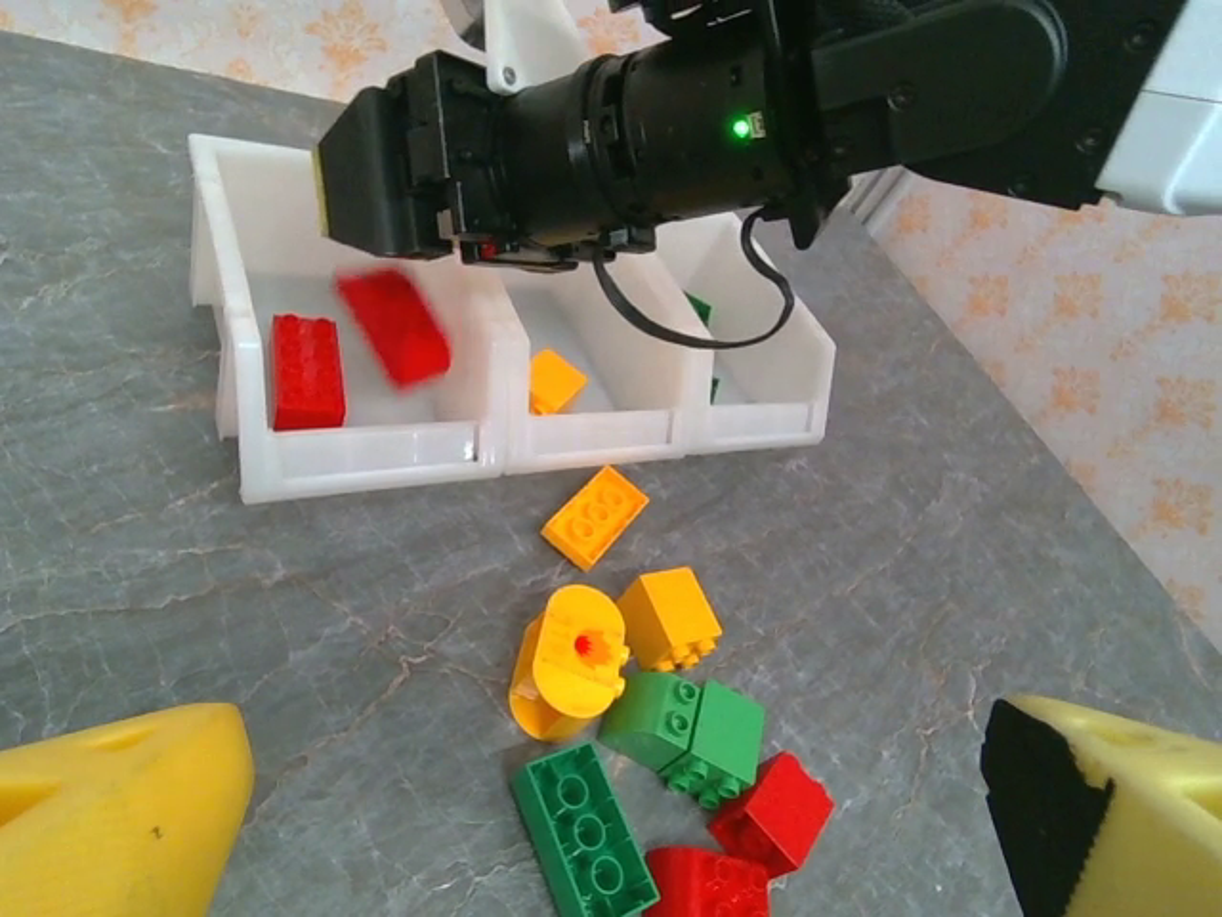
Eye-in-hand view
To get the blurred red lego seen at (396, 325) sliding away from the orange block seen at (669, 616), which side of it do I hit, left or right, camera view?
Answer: right
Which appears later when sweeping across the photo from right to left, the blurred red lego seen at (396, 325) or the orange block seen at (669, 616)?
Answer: the blurred red lego
